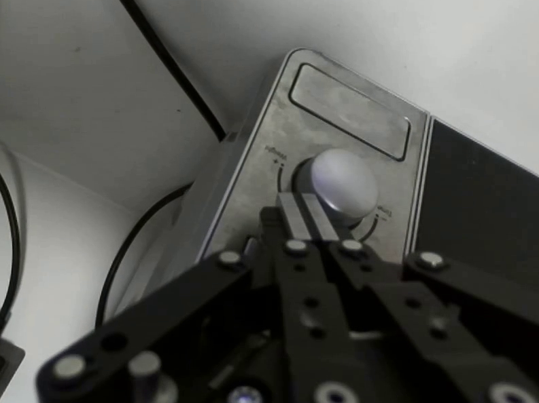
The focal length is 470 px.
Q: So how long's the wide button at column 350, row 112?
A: 0.060 m
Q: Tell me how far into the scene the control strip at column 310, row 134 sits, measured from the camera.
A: 0.200 m
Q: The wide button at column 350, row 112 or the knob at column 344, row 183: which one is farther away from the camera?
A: The wide button
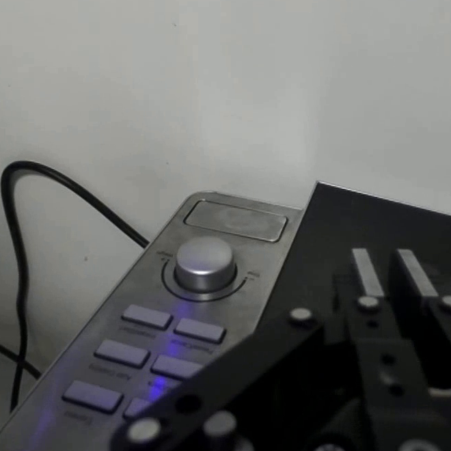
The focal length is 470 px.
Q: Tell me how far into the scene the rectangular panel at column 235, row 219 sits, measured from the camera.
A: 0.288 m
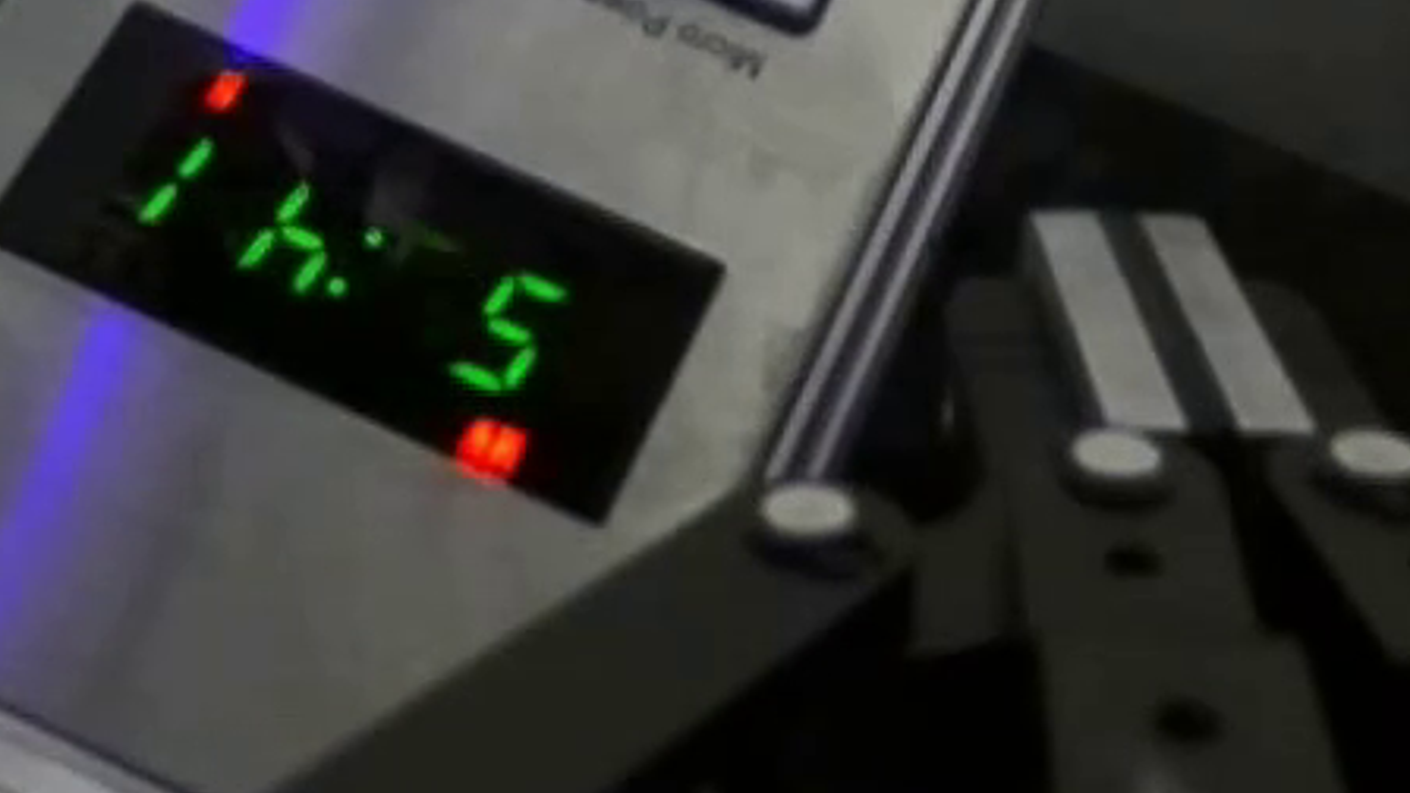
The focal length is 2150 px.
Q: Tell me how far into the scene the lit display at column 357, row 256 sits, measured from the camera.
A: 0.176 m
